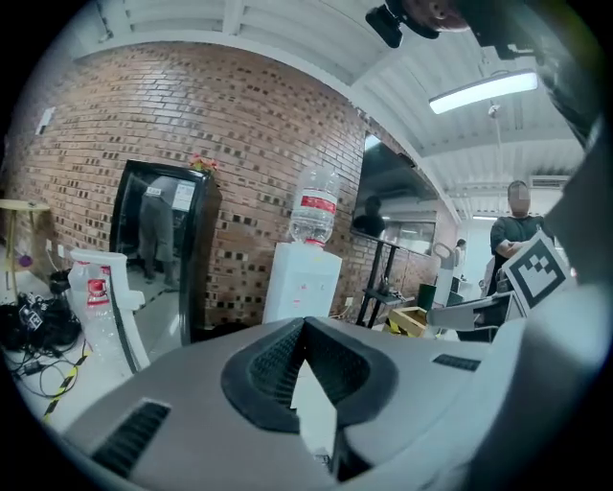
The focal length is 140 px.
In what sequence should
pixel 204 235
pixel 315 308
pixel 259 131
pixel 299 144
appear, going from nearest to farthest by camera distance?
1. pixel 204 235
2. pixel 315 308
3. pixel 259 131
4. pixel 299 144

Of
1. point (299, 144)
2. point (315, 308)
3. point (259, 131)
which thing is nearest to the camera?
point (315, 308)

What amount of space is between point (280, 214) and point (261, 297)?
66.6cm

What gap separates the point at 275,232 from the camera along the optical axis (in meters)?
1.067

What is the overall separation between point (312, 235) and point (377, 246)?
0.746 m

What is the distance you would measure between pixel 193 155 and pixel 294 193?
77.9 centimetres

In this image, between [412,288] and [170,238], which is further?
[412,288]

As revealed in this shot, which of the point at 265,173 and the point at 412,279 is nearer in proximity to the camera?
the point at 265,173

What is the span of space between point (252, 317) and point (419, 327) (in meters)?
1.253

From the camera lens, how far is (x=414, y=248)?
125.2 centimetres

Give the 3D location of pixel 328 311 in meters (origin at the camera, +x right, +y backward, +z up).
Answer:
(0.139, -0.819, -0.423)

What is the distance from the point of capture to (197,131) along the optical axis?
72.2 centimetres

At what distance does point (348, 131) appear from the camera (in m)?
1.254

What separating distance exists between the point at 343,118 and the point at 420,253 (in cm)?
165.2

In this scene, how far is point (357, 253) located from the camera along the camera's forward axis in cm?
146.6

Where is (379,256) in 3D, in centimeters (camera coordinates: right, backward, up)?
(67.4, -121.7, -13.6)

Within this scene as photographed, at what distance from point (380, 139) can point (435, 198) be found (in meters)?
0.990

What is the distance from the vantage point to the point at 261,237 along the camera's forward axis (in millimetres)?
1027

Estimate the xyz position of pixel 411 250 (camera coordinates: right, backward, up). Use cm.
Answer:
(104.4, -123.4, -9.2)

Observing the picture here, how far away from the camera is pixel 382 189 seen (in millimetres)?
944

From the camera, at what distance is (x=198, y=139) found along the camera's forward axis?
73.7cm

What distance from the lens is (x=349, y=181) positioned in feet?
4.327

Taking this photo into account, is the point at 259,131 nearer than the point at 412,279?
Yes
